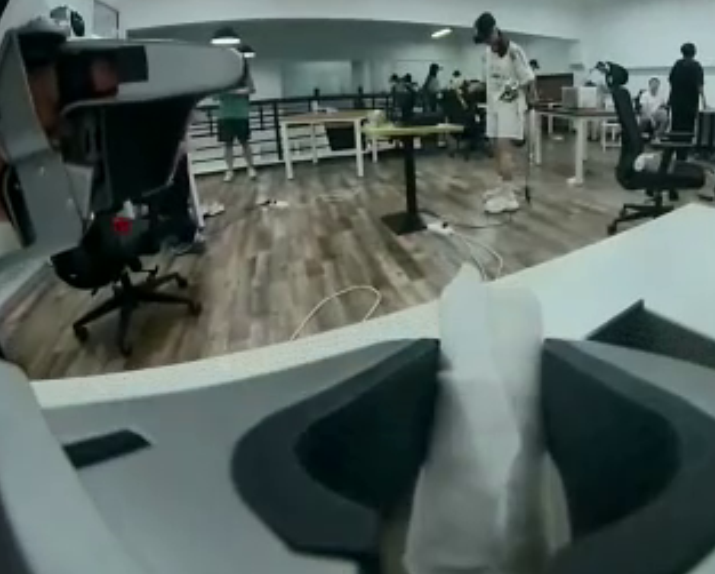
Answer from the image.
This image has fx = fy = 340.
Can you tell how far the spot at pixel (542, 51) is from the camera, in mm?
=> Somewhere near 4196 mm.
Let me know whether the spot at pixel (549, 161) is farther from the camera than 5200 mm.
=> No.
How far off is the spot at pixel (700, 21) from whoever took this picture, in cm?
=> It's 214 cm away.
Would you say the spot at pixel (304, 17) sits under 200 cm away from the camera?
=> No.
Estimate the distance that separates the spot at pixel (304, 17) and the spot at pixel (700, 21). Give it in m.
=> 5.68 m or so.
